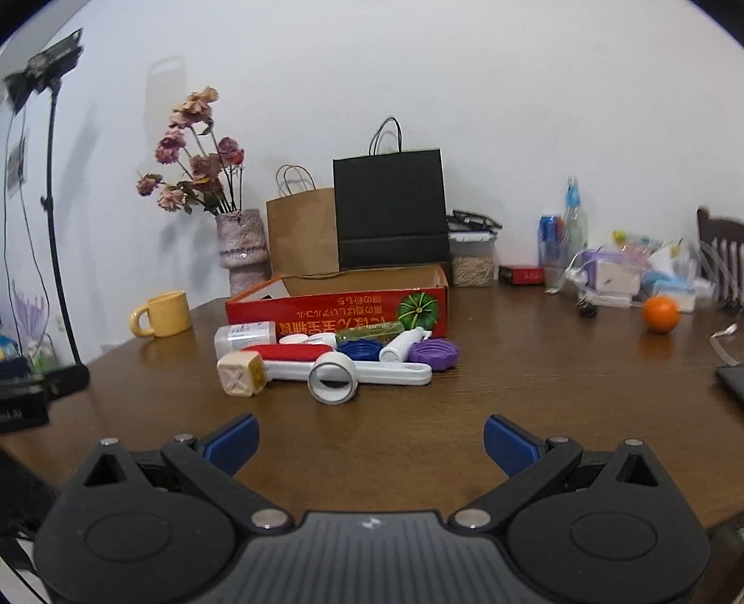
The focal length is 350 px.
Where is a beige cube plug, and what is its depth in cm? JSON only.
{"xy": [241, 372], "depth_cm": 34.4}
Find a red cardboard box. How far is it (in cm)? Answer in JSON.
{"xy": [409, 294], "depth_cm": 45.6}
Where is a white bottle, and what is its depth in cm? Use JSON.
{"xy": [396, 351], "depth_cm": 37.7}
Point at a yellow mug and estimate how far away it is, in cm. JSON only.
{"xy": [169, 315], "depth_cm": 61.5}
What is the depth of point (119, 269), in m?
1.059
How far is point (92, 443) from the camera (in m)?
0.261
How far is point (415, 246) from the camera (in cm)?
75.5
